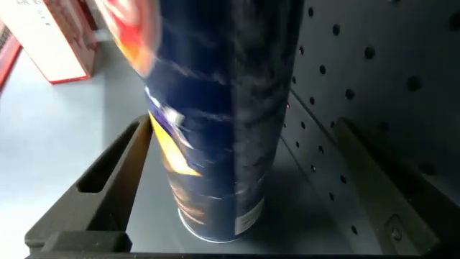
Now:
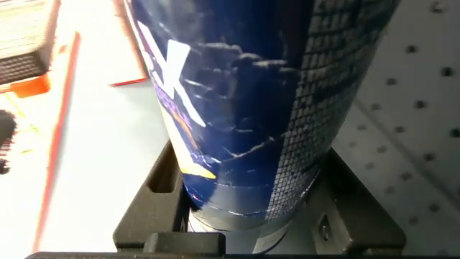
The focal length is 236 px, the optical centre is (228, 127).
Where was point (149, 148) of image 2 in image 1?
[79, 152]
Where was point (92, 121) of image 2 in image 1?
[20, 122]
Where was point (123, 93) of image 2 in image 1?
[64, 91]
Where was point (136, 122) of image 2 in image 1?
[71, 123]
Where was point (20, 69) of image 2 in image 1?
out of view
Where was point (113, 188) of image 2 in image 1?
[27, 198]
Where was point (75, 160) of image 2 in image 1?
out of view
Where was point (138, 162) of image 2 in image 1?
[63, 168]
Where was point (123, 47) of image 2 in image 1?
[57, 41]
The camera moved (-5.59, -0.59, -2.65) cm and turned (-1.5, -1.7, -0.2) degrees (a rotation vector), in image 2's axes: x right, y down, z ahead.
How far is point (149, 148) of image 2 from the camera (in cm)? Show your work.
In image 1: (79, 152)
Lens distortion: small
Without the rotation = (79, 152) rotated by (1.5, 1.7, 0.2) degrees = (89, 145)
Shift in x = 89 − 149 = -60 px
Pixels from centre = 89 − 228 = -139 px
Depth = (focal length × move right − pixels from centre × move ahead) / shift = (236 × (-5.59) − (-139) × (-2.65)) / (-60) = (-1319.24 − 368.35) / (-60) = -1687.59 / (-60) = 28.1 cm
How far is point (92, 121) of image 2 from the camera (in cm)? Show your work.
In image 1: (20, 122)
Lens distortion: small
Without the rotation = (20, 122) rotated by (1.5, 1.7, 0.2) degrees = (32, 115)
Shift in x = 32 − 92 = -60 px
Pixels from centre = 32 − 228 = -196 px
Depth = (focal length × move right − pixels from centre × move ahead) / shift = (236 × (-5.59) − (-196) × (-2.65)) / (-60) = (-1319.24 − 519.4) / (-60) = -1838.64 / (-60) = 30.6 cm
